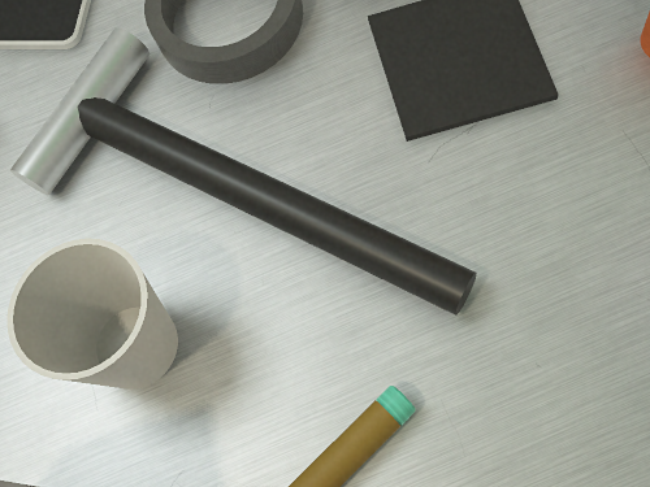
### Would you say the marker at (334, 466) sits under 0.2 m away from the camera?
(A) Yes
(B) No
B

### how far away is the cup at (91, 318) from the camera in this shot
(A) 0.631 m
(B) 0.432 m
B

### What distance separates point (349, 368) from the camera?
(A) 0.683 m
(B) 0.417 m
B

### If you measured straight from the marker at (334, 466) to the cup at (91, 318) with a ruler, what would you get?
(A) 0.570 m
(B) 0.156 m
(C) 0.298 m
(D) 0.081 m
B

### Tell me the distance from the viewpoint to the hammer at (224, 178).
(A) 0.735 m
(B) 0.442 m
(C) 1.223 m
B

### Judge whether point (9, 270) lies more than 0.93 m away from the camera.
(A) No
(B) Yes
A

### Depth estimate for point (399, 255), please.
(A) 0.409 m
(B) 0.197 m
A

